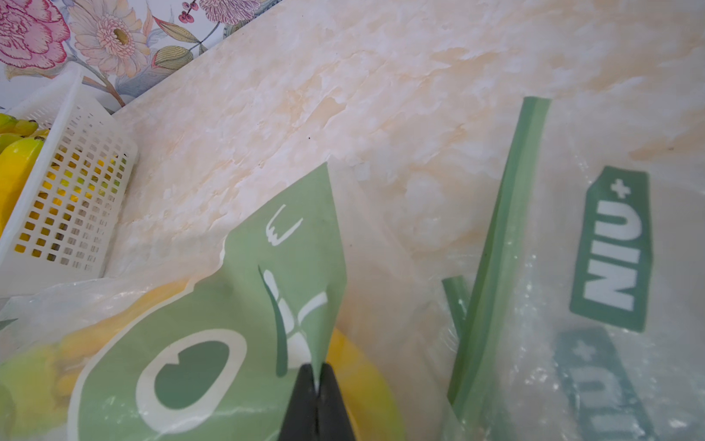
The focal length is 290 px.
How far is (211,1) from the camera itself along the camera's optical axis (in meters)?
0.393

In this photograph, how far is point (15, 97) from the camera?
1.450 ft

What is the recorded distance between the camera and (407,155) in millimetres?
227

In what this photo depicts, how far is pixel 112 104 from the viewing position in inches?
19.25

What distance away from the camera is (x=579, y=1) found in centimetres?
22.2

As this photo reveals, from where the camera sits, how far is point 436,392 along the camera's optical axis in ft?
0.544

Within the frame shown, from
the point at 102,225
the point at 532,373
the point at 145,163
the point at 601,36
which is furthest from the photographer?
the point at 145,163

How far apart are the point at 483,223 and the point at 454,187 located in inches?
1.17

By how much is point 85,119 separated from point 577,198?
0.459 metres

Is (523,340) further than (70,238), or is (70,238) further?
(70,238)

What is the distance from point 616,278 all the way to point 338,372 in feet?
0.478

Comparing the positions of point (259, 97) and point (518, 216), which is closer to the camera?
point (518, 216)

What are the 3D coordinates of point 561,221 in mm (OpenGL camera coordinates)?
(114, -1, -175)

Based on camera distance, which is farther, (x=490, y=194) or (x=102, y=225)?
(x=102, y=225)

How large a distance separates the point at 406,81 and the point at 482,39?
6.2 cm

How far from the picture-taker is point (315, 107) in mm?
282

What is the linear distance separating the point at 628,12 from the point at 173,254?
0.404 meters

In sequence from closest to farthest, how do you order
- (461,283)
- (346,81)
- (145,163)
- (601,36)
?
(461,283)
(601,36)
(346,81)
(145,163)

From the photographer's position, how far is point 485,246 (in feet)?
0.604

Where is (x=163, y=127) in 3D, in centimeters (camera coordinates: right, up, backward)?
(-26.7, 12.2, -38.1)

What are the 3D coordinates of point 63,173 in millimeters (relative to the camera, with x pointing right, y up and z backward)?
(-305, 46, -273)

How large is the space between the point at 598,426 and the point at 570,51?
0.206 m

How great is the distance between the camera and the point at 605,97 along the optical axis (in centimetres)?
19.3
